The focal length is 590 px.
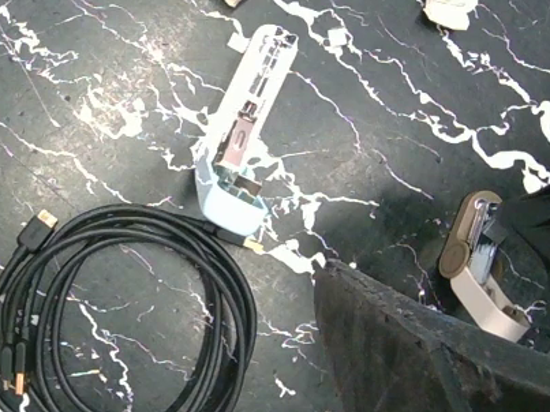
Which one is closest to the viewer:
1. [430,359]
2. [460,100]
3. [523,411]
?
[523,411]

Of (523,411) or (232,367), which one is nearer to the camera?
(523,411)

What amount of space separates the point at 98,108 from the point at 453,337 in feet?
0.99

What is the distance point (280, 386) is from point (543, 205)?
0.620 ft

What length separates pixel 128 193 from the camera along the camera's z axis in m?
0.36

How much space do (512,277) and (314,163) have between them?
16.0cm

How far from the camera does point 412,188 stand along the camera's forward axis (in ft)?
1.39

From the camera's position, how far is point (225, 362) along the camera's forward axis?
377 millimetres

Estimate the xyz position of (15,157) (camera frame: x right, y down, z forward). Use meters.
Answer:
(-0.158, -0.030, 0.339)

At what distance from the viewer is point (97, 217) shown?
348 mm

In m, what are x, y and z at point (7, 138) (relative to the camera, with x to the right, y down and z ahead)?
(-0.163, -0.042, 0.337)

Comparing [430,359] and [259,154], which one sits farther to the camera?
[259,154]

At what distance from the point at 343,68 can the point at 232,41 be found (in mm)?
77

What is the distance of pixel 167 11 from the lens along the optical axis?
1.218 feet

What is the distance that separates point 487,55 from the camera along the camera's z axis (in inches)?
17.42

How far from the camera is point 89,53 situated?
355 millimetres

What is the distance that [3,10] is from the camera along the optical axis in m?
0.34

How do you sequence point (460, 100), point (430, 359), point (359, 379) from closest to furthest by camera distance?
point (430, 359), point (359, 379), point (460, 100)

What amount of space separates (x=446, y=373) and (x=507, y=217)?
32.5cm

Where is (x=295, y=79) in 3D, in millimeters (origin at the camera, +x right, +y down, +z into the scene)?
(12, -83, 398)

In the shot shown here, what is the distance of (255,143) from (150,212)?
0.274 feet

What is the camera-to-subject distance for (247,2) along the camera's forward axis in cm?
38.9

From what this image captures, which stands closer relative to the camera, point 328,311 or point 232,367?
point 328,311
